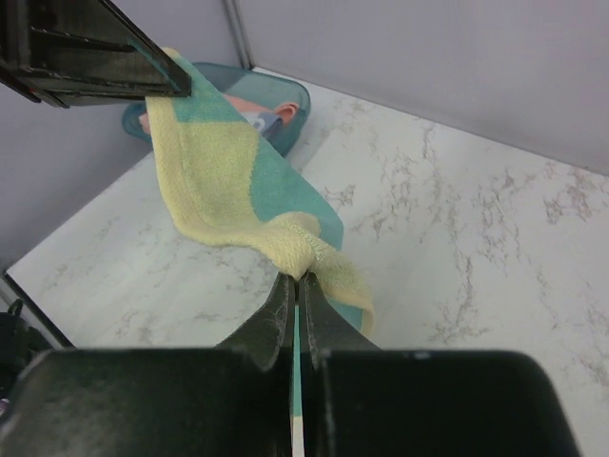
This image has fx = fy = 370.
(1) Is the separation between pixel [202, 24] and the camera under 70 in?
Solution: Yes.
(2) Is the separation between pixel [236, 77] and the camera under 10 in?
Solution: No.
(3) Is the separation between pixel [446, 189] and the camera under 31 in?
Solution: Yes.
